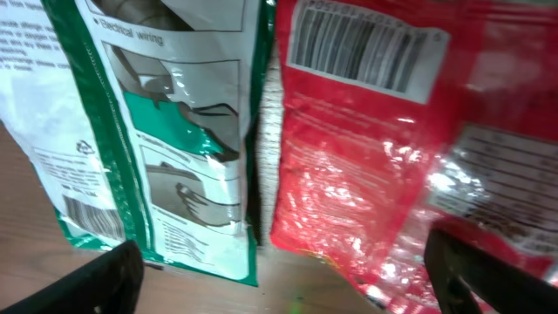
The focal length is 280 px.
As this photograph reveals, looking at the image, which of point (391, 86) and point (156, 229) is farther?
point (156, 229)

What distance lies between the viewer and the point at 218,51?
0.09 metres

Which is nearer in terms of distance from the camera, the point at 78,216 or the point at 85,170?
the point at 85,170

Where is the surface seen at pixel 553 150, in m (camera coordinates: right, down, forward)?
(0.065, -0.001, 0.065)

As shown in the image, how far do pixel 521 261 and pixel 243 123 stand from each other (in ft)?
0.32

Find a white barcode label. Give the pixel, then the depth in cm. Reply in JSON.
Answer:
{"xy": [362, 54], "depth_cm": 7.7}

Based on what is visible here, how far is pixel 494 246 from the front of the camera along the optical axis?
0.270 ft

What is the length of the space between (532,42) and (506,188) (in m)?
0.04

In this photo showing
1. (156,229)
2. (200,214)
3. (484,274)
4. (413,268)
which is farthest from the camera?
(156,229)

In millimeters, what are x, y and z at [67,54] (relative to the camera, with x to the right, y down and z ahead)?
(-76, -37, 103)

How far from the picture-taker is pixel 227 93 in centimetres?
9.9

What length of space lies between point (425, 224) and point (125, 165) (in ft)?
0.42

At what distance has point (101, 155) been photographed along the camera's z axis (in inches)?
5.27

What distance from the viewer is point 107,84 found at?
0.345 feet

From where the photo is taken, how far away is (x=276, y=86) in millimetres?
117

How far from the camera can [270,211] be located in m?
0.17

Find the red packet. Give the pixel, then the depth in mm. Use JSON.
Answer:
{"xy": [366, 174], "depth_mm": 94}

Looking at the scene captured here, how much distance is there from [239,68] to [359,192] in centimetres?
6.0

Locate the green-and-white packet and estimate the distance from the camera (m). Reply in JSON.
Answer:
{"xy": [166, 131], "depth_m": 0.112}

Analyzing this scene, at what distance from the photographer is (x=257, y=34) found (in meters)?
0.09
